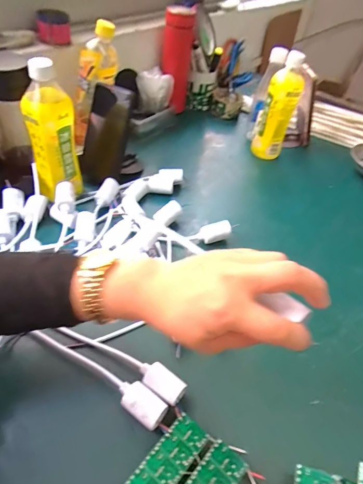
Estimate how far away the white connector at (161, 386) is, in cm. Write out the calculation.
Edges: (142, 365), (181, 397)
Real size ≈ 5.5 cm
Size in the image = √((181 - 142)² + (397 - 365)²) = 50 px
Focal length ≈ 330 px
Distance = focal length · real size / size in the image = 330 · 5.5 / 50 = 36.3 cm
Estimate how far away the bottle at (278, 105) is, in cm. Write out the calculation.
Edges: (297, 50), (261, 159)
Real size ≈ 23.9 cm
Size in the image = √((297 - 261)² + (159 - 50)²) = 115 px
Distance = focal length · real size / size in the image = 330 · 23.9 / 115 = 68.6 cm
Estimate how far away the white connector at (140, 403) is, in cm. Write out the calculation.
Edges: (121, 385), (161, 421)
Real size ≈ 5.6 cm
Size in the image = √((161 - 121)² + (421 - 385)²) = 54 px
Distance = focal length · real size / size in the image = 330 · 5.6 / 54 = 34.2 cm
